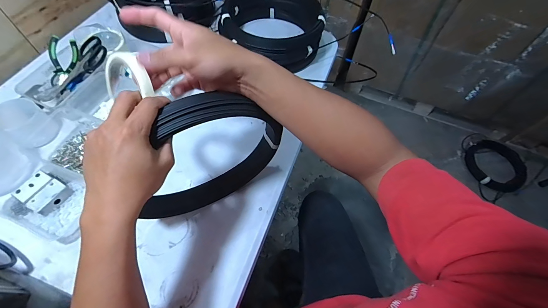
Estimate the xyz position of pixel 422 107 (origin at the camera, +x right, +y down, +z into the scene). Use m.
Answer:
(0.879, -0.274, 1.517)

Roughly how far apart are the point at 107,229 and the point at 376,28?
138.9 centimetres

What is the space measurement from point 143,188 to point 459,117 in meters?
1.706

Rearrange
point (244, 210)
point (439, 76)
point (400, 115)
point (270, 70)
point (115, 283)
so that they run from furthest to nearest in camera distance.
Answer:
point (400, 115) → point (439, 76) → point (244, 210) → point (270, 70) → point (115, 283)

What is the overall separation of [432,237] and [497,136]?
1.616m

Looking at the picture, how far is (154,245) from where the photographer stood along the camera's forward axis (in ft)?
1.581

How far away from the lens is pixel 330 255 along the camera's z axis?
0.669 m

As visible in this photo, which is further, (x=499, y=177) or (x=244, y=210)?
(x=499, y=177)

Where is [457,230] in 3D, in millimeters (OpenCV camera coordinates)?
(183, 76, 255)

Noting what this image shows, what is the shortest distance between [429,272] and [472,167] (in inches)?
53.76

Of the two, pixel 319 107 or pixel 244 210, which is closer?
pixel 319 107

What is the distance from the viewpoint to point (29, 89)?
59.6 centimetres

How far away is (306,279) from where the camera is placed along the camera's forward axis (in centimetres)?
67.8

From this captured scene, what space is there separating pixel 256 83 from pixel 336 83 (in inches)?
57.70

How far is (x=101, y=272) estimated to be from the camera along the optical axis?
0.829 feet

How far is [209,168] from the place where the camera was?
57.1cm

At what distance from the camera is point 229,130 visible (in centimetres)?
60.7

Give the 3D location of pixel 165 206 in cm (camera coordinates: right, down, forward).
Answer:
(-20.1, 9.8, 47.3)

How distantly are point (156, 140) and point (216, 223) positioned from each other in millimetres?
263

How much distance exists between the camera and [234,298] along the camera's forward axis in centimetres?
43.9

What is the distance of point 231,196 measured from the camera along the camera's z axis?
534 mm

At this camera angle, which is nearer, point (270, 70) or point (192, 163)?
point (270, 70)

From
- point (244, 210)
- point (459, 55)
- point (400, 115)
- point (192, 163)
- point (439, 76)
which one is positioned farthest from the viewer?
point (400, 115)
